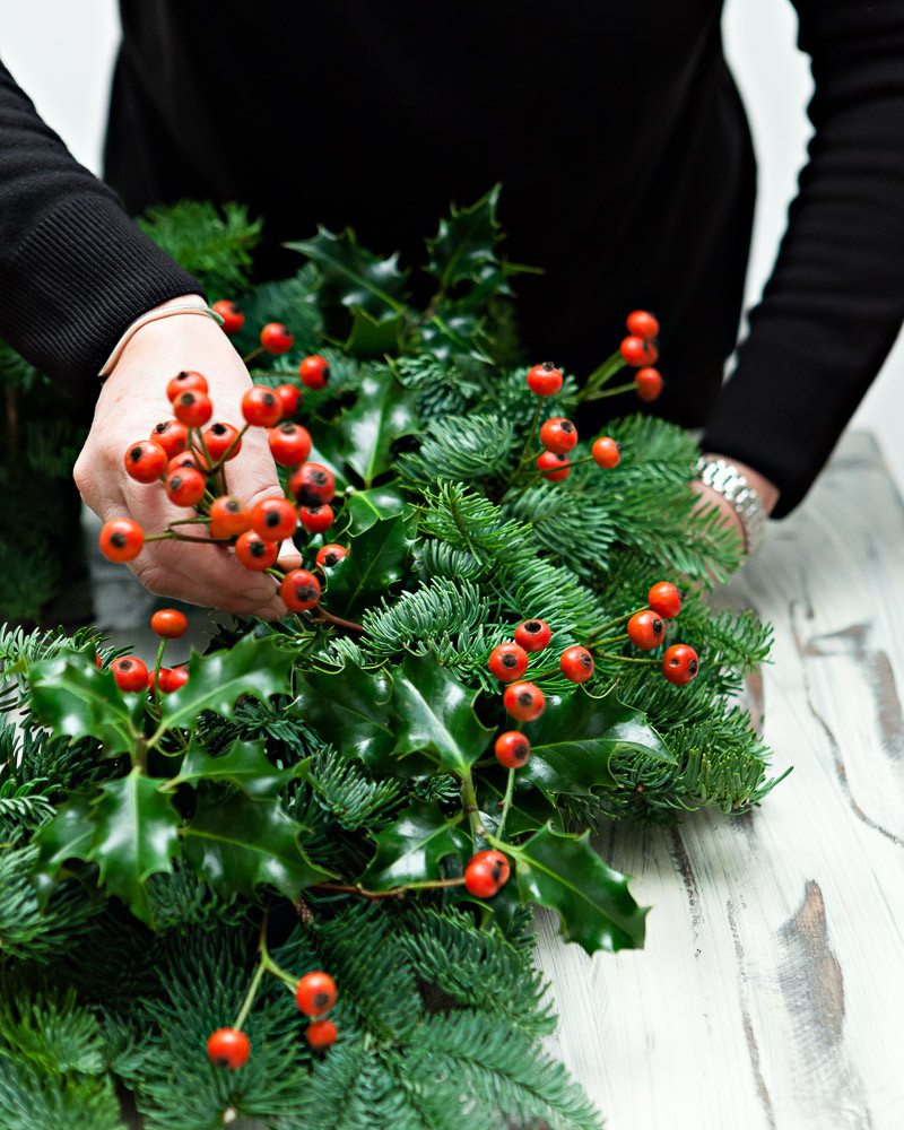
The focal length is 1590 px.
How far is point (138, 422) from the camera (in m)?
0.618
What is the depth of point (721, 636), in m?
0.708
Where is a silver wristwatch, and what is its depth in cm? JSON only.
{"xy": [737, 498], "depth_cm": 84.6}
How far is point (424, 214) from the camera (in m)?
0.925
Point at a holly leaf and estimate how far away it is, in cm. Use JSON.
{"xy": [132, 839], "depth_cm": 52.8}
